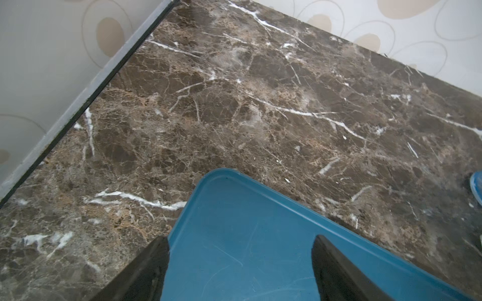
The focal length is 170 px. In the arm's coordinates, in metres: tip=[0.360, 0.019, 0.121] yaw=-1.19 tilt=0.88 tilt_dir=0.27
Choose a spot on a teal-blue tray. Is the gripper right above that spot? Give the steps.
Teal-blue tray: pixel (243, 233)
Where the gripper would land: (224, 238)
Gap right in the picture ≈ 0.021 m
Gap up in the picture ≈ 0.004 m
Picture right, in the arm's axes = (cos(yaw), sin(yaw)) = (cos(-1.19), sin(-1.19)) = (0.372, -0.928)
Picture up, in the arm's axes = (-sin(yaw), cos(yaw)) = (0.928, 0.372)
Move = gap right × picture right + gap up × picture up = 0.021 × (0.372, -0.928) + 0.004 × (0.928, 0.372) = (0.012, -0.018) m
Goal = tip + move = (0.360, 0.019) + (0.012, -0.018) = (0.372, 0.001) m
Distance to move = √(0.012² + (-0.018)²) = 0.022 m
Lined up (within 0.02 m)? 0.022 ≥ 0.02, so no
